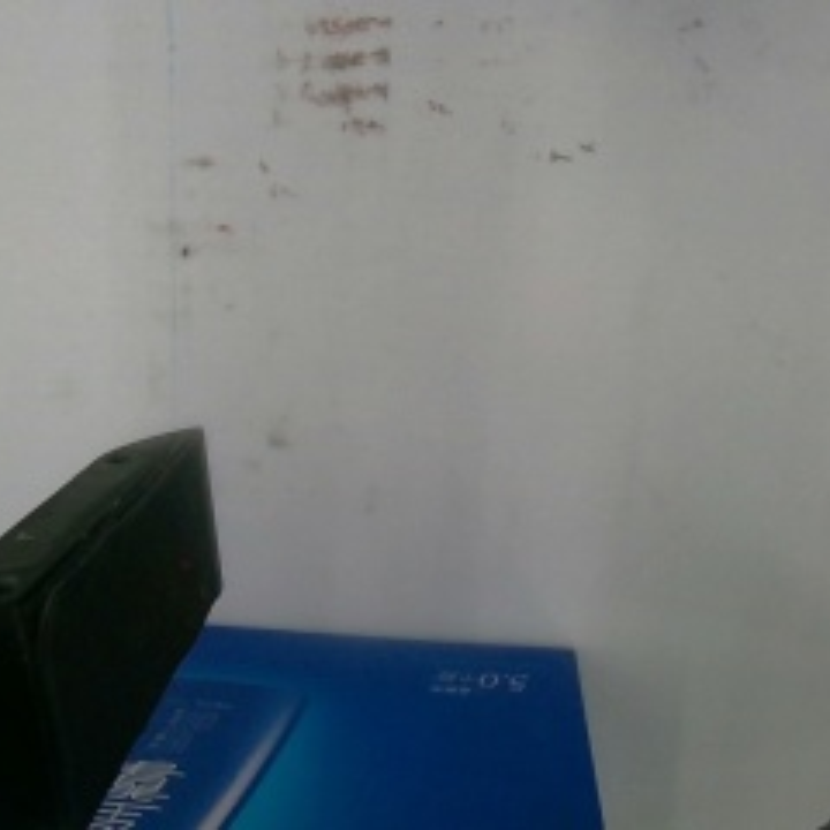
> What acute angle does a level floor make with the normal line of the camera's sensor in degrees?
78
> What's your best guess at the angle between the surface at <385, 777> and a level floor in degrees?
88
